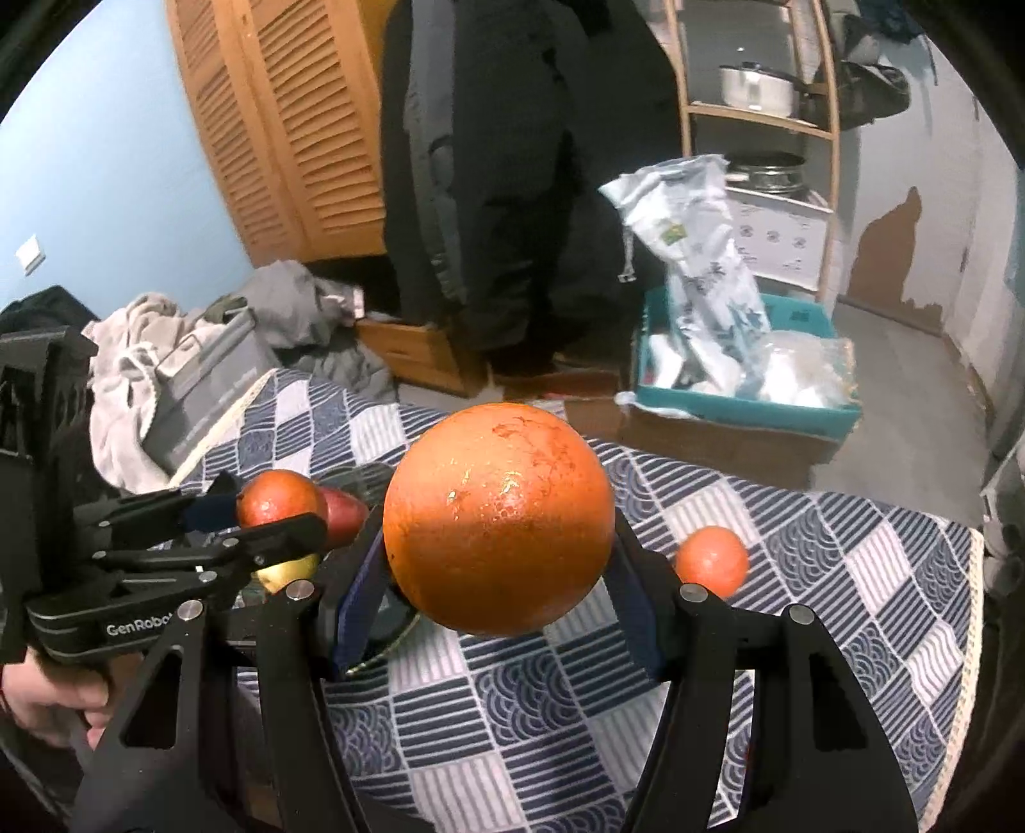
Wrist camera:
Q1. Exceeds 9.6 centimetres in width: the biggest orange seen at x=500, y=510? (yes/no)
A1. no

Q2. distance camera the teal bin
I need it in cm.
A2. 55.3

